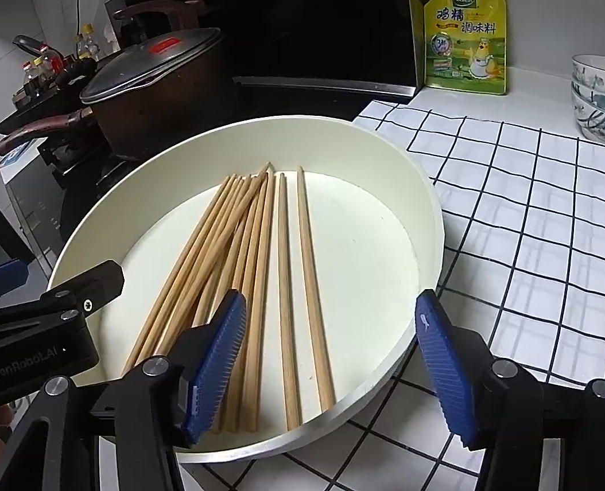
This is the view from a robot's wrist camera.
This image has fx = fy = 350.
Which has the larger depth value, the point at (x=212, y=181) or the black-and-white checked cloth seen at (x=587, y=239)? The point at (x=212, y=181)
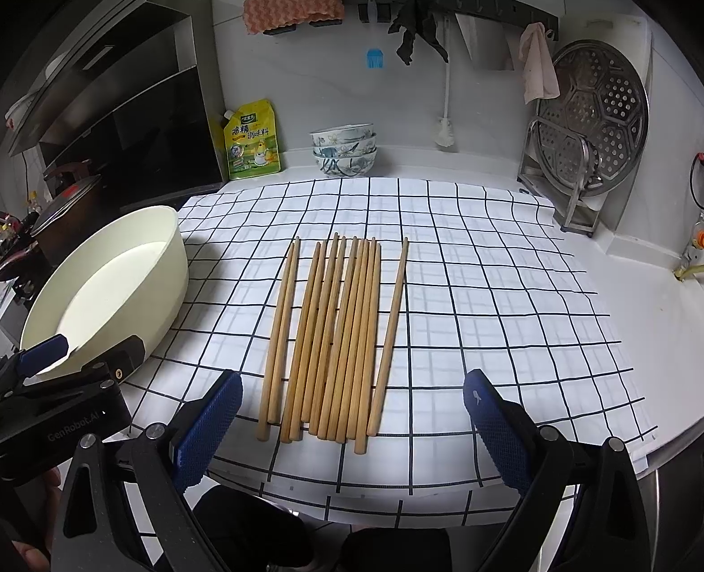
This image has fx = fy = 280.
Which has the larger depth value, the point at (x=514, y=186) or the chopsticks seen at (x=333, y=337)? The point at (x=514, y=186)
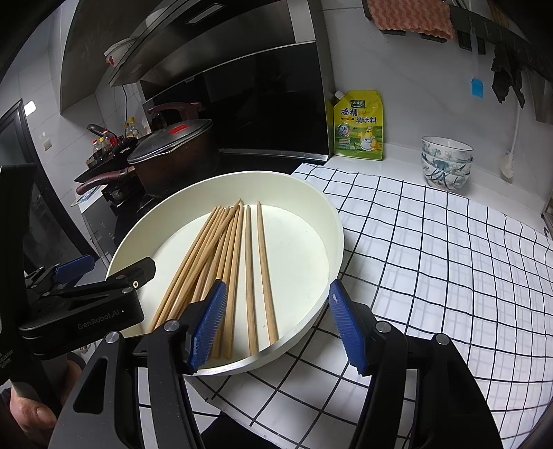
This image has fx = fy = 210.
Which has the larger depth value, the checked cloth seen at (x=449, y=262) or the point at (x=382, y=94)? The point at (x=382, y=94)
